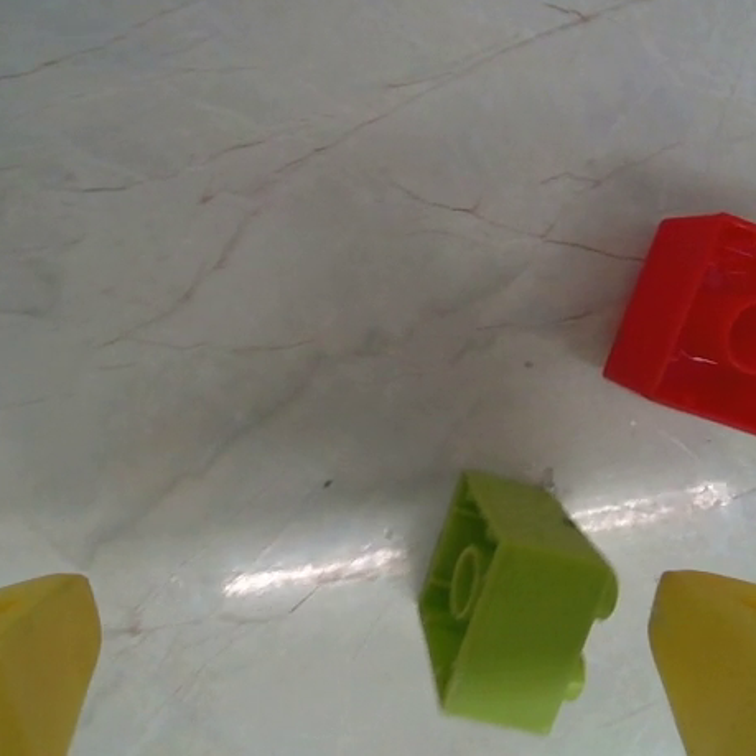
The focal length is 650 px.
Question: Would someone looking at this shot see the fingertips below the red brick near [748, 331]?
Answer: yes

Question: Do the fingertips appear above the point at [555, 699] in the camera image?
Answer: yes

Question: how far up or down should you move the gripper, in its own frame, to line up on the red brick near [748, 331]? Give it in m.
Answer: up 0.029 meters

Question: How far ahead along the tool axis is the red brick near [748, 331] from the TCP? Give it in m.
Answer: ~0.032 meters

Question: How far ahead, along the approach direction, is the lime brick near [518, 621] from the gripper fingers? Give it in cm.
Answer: ~0.5 centimeters

